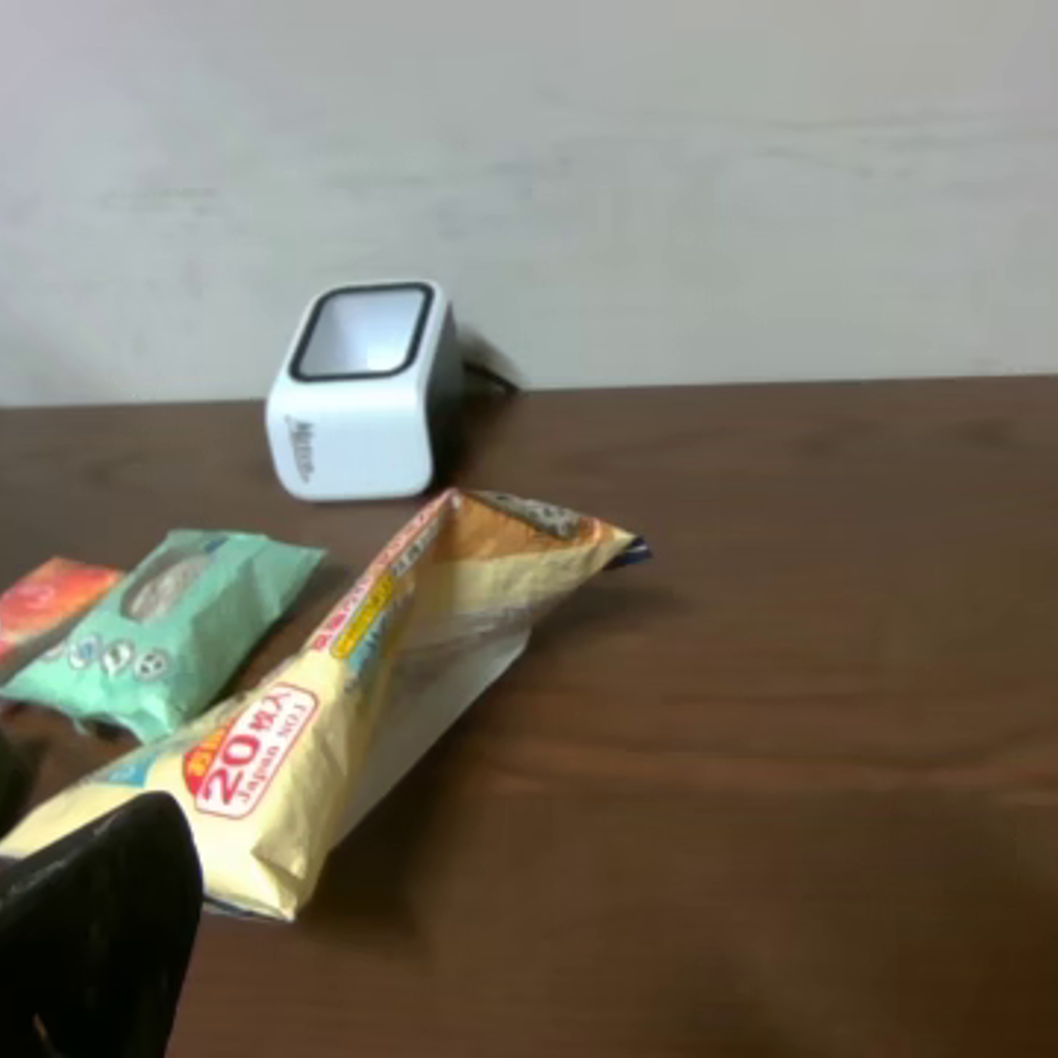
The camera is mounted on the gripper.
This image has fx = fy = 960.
I'm curious how long the teal packet is. (Unit: cm) Reply in plain English.
Somewhere around 10.1 centimetres.
Give me the width of the teal packet, please. (Unit: cm) Reply in plain English.
Somewhere near 6.0 centimetres.
dist the teal packet at pixel <148, 656> to the yellow snack bag at pixel <292, 759>? (Unit: cm) Reply in plain English.
About 15.0 centimetres.
